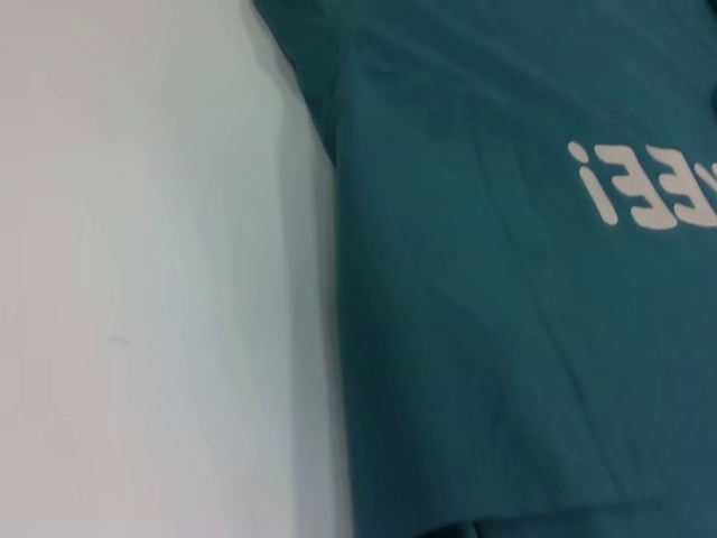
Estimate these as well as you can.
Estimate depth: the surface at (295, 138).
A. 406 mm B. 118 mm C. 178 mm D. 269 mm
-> D. 269 mm
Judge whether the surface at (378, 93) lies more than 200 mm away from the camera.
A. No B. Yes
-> B. Yes
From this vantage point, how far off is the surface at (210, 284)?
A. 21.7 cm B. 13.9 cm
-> A. 21.7 cm
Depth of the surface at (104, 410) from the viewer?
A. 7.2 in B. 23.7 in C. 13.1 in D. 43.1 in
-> A. 7.2 in
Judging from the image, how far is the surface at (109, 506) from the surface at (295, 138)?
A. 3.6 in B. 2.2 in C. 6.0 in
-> C. 6.0 in
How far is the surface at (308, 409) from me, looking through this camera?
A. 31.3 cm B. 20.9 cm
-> B. 20.9 cm
